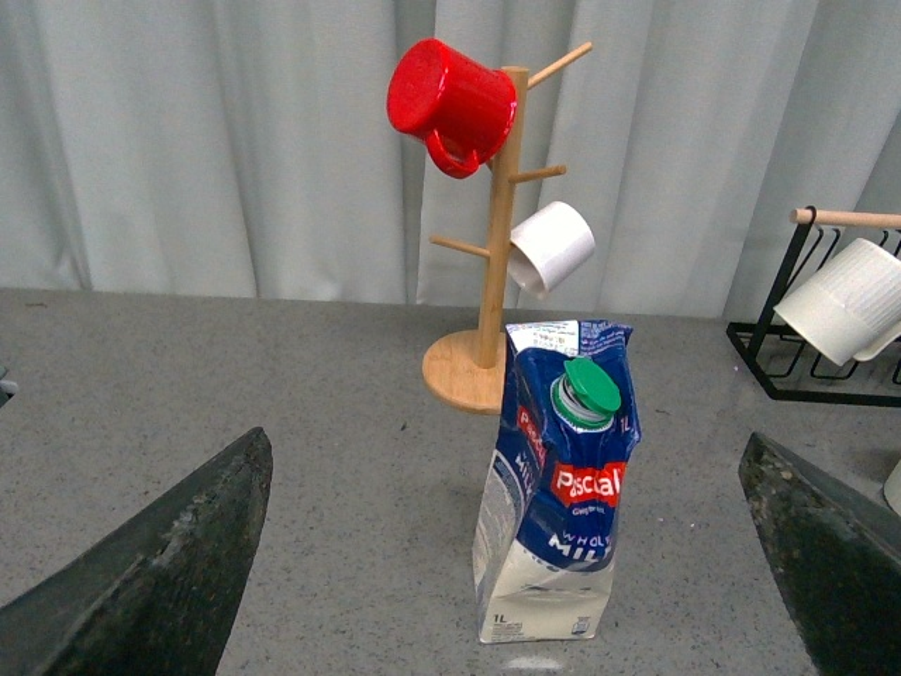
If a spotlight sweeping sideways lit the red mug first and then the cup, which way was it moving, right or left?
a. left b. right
b
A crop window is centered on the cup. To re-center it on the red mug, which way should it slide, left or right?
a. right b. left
b
